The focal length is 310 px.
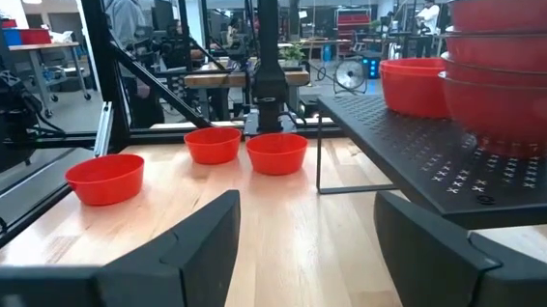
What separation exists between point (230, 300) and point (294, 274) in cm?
7.5

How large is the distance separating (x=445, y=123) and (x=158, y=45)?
7.940 ft

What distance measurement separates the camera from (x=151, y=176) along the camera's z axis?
2.046 ft

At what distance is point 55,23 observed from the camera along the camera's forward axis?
4179 millimetres

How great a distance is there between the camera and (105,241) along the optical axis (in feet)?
1.371

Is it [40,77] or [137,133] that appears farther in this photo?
[40,77]

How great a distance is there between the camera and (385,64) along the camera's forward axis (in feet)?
1.194

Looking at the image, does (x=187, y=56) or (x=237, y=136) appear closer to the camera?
(x=237, y=136)

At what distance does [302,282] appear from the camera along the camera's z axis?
33.8 centimetres

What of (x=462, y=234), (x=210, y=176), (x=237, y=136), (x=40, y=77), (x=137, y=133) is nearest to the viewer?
(x=462, y=234)

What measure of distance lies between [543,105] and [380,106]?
8.07 inches

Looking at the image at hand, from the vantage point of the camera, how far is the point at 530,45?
0.185 meters

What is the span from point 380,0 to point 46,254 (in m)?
4.539

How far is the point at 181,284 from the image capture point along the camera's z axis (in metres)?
0.057

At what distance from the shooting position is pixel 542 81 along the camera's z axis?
0.187m

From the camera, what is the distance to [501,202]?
0.558 ft

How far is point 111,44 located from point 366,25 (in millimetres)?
4071

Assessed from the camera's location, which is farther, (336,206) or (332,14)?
(332,14)

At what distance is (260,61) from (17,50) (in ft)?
14.045

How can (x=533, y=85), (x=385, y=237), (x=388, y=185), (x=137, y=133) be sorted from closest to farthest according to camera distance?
(x=385, y=237), (x=533, y=85), (x=388, y=185), (x=137, y=133)

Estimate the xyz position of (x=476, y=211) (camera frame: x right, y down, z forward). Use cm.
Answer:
(10.8, 3.1, 16.3)

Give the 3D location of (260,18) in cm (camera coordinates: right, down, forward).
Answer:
(-2.6, -27.4, 64.0)

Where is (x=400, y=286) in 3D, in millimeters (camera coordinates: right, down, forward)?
(36, 38, 87)
